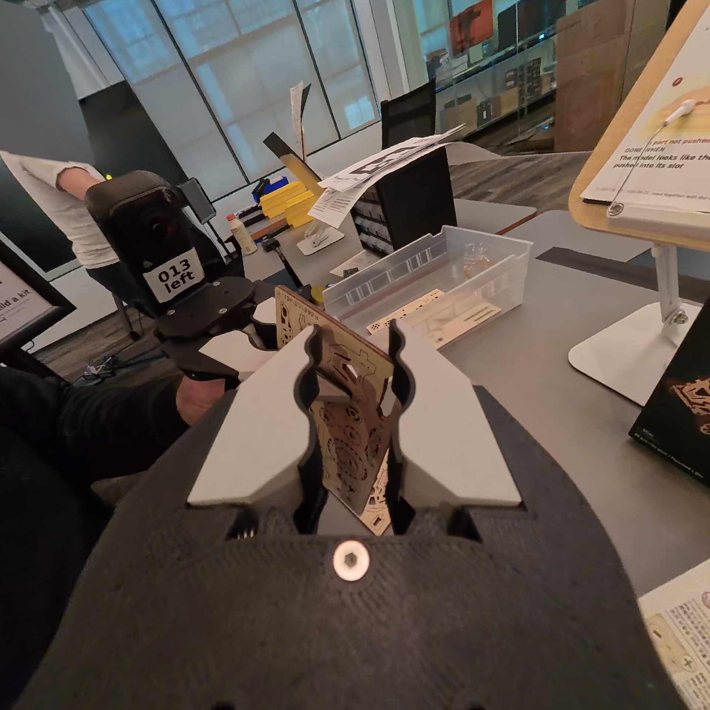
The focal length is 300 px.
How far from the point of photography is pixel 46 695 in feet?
0.129

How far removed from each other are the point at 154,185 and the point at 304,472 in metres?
0.192

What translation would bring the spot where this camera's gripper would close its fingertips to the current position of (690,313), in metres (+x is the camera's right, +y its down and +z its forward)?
(0.414, -0.037, 0.215)

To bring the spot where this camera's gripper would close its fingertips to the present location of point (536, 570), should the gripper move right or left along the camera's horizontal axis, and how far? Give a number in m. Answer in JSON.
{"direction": "right", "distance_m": 0.031}

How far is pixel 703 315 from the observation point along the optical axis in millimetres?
213

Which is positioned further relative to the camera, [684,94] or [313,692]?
[684,94]

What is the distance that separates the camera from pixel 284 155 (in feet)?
3.300

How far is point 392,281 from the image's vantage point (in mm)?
606

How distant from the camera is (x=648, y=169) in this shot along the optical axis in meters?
0.269

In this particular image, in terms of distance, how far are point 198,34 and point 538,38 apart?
443.0 cm

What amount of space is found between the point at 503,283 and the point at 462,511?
17.95 inches

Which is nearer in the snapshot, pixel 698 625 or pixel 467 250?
pixel 698 625

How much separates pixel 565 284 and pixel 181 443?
1.927ft

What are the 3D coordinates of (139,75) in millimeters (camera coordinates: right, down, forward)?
(-2556, -3314, 3529)

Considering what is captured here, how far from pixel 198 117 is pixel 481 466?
533.4cm

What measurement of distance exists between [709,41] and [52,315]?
37.13 inches

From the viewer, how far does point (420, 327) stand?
429 mm

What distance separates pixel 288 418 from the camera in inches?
3.21

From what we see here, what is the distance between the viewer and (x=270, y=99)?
4.024 m

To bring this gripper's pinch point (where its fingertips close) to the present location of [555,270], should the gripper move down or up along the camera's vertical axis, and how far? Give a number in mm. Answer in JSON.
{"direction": "up", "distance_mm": 134}

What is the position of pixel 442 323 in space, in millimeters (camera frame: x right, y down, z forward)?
(130, -47, 445)

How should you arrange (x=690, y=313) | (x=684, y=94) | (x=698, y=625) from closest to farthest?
(x=698, y=625) < (x=684, y=94) < (x=690, y=313)

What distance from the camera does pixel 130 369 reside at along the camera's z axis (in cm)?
275.5

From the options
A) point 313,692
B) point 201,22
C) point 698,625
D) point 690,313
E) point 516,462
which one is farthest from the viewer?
point 201,22

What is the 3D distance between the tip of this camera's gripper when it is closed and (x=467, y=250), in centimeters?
46.6

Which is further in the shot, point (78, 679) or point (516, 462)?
point (516, 462)

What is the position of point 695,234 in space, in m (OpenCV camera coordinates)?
(0.264, -0.093, 0.231)
